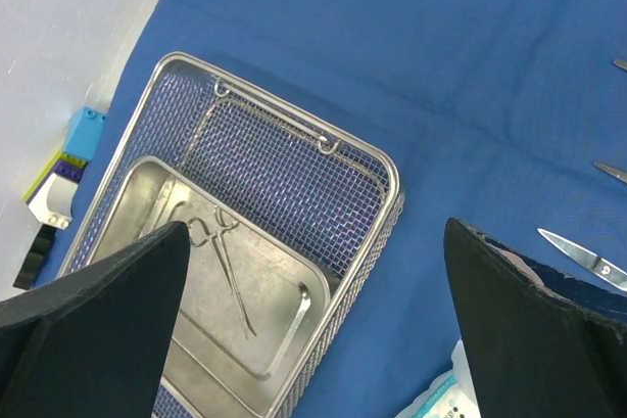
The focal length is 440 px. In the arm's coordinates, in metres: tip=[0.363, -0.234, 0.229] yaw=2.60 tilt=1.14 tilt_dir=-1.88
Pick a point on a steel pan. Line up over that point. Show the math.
Steel pan: at (146, 205)
Where the gripper would land: (442, 248)
Gap right in the picture ≈ -0.288 m
Gap up in the picture ≈ 0.048 m
Picture right, in the arm's axes = (cos(yaw), sin(yaw)) = (cos(2.60), sin(2.60)) = (-0.857, 0.516)
Picture up, in the arm's axes = (-sin(yaw), cos(yaw)) = (-0.516, -0.857)
Move = gap right · picture right + gap up · picture up = -0.288 · (-0.857, 0.516) + 0.048 · (-0.516, -0.857) = (0.222, -0.190) m
New position = tip + move = (0.363, -0.234) + (0.222, -0.190) = (0.585, -0.424) m
Length of the move = √(0.222² + (-0.190)²) = 0.292 m
Already lined up (within 0.02 m)? 0.292 ≥ 0.02, so no
